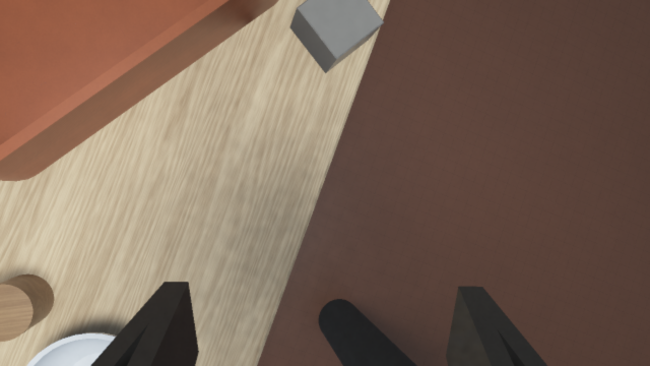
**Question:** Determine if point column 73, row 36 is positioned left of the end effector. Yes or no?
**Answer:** Yes.

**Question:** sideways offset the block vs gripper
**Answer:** Right by 5 mm.

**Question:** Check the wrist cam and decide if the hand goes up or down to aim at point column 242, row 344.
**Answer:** Down.

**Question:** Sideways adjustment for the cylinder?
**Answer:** Left by 176 mm.

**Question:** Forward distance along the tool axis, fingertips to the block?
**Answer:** 257 mm.

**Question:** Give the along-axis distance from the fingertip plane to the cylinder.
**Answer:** 148 mm.

